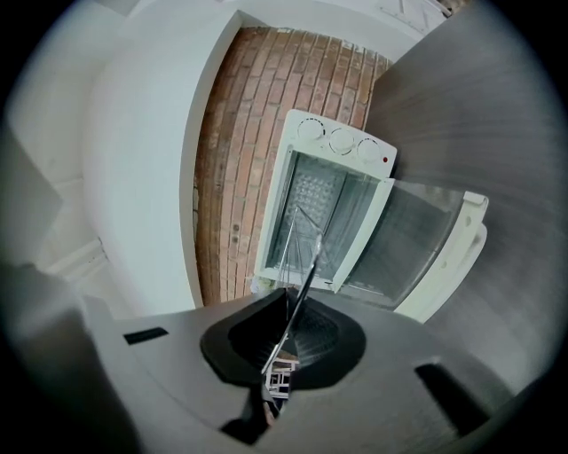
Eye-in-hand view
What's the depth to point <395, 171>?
0.256 metres.

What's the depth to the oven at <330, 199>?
0.525 metres.

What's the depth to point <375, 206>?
0.269 metres.

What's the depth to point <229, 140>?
0.500 metres.

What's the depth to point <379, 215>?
0.253 metres.

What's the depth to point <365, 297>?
0.266 metres.

